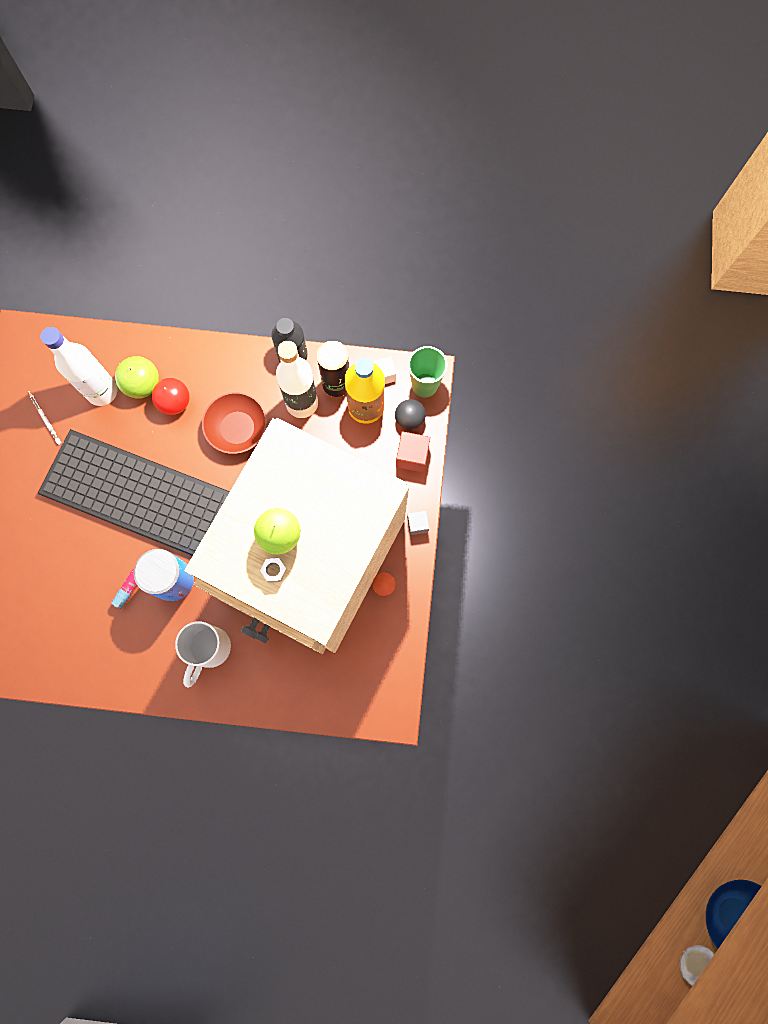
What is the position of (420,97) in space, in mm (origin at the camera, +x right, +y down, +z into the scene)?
(118, -1337, 2532)

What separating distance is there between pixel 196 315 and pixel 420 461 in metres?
1.272

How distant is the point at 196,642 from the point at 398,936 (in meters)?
1.116

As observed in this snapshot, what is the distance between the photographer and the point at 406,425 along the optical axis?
140.0cm

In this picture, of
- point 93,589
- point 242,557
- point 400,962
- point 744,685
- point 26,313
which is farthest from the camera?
point 744,685

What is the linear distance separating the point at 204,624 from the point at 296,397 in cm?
41.0

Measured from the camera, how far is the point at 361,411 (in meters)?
1.383

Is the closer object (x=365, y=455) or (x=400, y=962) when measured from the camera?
(x=365, y=455)

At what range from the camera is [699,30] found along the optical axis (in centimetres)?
259.4

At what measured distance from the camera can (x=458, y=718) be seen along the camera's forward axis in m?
2.101

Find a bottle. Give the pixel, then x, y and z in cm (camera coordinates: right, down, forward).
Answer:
[80, 368], at (-50.6, -23.9, 130.8)

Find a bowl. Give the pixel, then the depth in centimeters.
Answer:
[234,422], 143.9 centimeters

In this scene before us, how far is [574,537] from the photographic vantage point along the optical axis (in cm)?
221.2

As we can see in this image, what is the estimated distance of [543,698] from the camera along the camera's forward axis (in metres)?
2.113

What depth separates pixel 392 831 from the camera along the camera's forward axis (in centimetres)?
203.7

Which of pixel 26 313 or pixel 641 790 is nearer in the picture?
pixel 26 313

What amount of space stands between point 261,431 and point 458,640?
979 mm

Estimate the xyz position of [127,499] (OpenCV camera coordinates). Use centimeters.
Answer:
(-45.5, -2.2, 139.3)

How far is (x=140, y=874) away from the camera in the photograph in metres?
2.012
